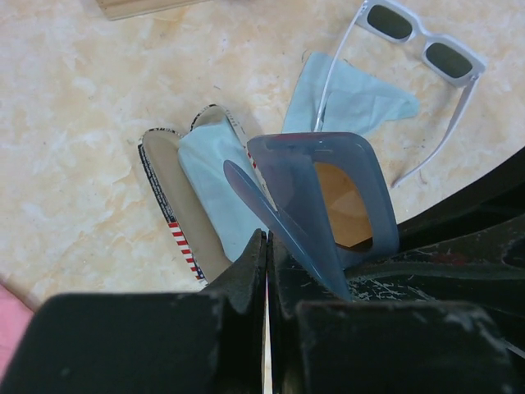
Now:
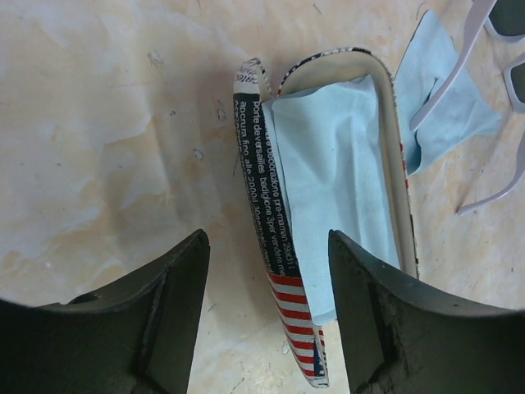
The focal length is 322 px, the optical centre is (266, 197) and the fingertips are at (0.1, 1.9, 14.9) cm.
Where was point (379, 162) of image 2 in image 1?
[245, 158]
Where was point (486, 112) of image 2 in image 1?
[388, 101]
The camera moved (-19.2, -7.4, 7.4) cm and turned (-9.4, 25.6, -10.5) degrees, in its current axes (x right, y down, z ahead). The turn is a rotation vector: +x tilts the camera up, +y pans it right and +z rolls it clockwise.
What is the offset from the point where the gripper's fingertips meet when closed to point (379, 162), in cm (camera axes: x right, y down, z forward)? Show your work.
In image 1: (245, 158)
Lens distortion: small
Without the rotation = (245, 158) rotated by (9.4, -25.6, 10.5) degrees = (97, 74)
Shift in x = 97 - 379 = -282 px
Pixels from centre = 97 - 266 = -169 px
Depth = (focal length · move right - pixels from centre · move ahead) / shift = (322 · (-19.2) - (-169) · 7.4) / (-282) = (-6182.4 - (-1250.6)) / (-282) = -4931.8 / (-282) = 17.5 cm
Right of the camera = (x - centre x) · depth / focal length = (379 - 266) · 17.5 / 322 = 6.1 cm
Down from the camera = (y - centre y) · depth / focal length = (162 - 197) · 17.5 / 322 = -1.9 cm
From the fingertips = (right, down, depth) - fingertips = (6.1, -1.9, 17.5) - (0.1, 1.9, 14.9) = (6.0, -3.8, 2.6) cm
Between the fingers? no
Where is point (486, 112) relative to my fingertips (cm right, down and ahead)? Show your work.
In image 1: (388, 101)
Lens distortion: small
Without the rotation = (388, 101) rotated by (9.4, -25.6, 10.5) degrees = (261, 60)
Shift in x = 261 - 486 = -225 px
Pixels from centre = 261 - 266 = -5 px
Depth = (focal length · move right - pixels from centre · move ahead) / shift = (322 · (-19.2) - (-5) · 7.4) / (-225) = (-6182.4 - (-37)) / (-225) = -6145.4 / (-225) = 27.3 cm
Right of the camera ≈ 18.9 cm
Down from the camera ≈ -7.4 cm
From the fingertips = (right, down, depth) - fingertips = (18.9, -7.4, 27.3) - (0.1, 1.9, 14.9) = (18.8, -9.3, 12.4) cm
Between the fingers? no
